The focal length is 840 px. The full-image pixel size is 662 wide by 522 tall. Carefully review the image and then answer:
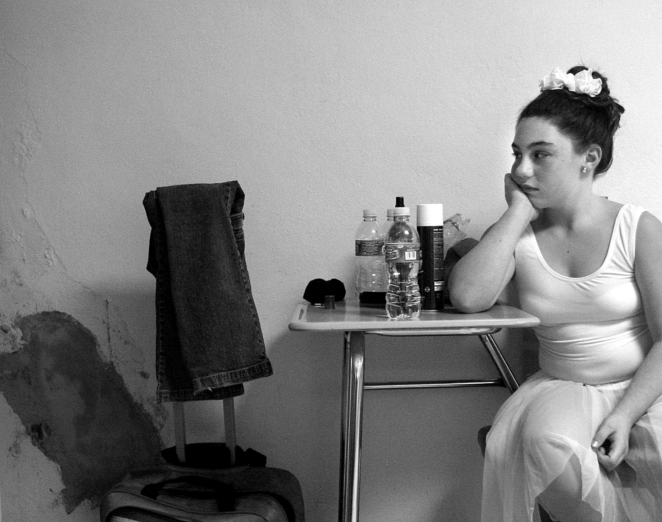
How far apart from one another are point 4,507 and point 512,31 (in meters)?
1.85

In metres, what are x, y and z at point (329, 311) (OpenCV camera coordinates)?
(0.00, 0.11, 1.85)

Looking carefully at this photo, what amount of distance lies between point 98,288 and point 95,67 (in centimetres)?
57

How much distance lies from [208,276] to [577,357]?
2.79 feet

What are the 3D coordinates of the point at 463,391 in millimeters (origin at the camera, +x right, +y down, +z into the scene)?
(350, 345, 2204)

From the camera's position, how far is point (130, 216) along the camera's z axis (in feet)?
7.40

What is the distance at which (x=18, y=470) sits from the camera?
2.34m

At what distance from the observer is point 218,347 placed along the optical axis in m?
1.91

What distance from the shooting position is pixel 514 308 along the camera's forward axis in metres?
1.84

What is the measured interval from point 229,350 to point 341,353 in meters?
0.41

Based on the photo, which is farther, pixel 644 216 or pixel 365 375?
pixel 365 375

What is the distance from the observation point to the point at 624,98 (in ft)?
6.89

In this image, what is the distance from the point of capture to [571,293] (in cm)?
184

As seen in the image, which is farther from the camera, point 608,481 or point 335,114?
point 335,114

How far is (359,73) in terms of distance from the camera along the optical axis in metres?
2.16

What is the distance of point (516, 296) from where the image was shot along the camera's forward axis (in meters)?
2.11

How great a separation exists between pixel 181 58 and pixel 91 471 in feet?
3.69

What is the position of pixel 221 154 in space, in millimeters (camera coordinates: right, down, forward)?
(-281, -274, 2215)

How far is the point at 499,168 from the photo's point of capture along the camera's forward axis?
2146 mm

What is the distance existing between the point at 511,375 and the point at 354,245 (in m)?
0.52

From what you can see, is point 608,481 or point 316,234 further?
point 316,234
